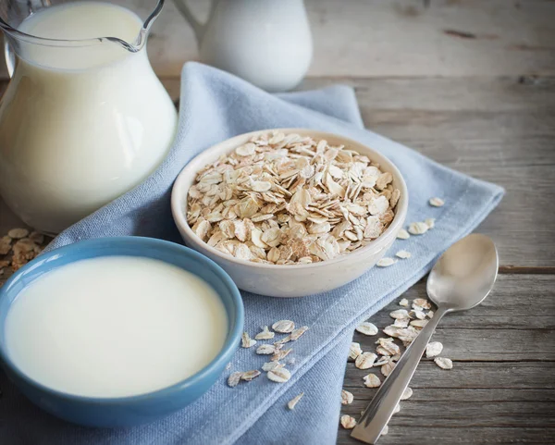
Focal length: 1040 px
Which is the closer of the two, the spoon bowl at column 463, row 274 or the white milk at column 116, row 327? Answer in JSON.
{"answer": "white milk"}

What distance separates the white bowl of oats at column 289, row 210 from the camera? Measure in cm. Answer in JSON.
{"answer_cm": 47.7}

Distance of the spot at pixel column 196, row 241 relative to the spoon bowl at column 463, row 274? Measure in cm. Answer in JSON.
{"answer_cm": 13.1}

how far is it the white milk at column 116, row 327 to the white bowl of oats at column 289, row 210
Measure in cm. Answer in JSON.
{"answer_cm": 9.8}

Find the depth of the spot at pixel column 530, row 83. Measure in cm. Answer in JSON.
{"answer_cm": 66.9}

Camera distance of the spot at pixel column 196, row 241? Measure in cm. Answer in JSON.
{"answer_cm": 47.1}

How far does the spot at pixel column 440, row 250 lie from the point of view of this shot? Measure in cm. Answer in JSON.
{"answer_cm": 51.8}

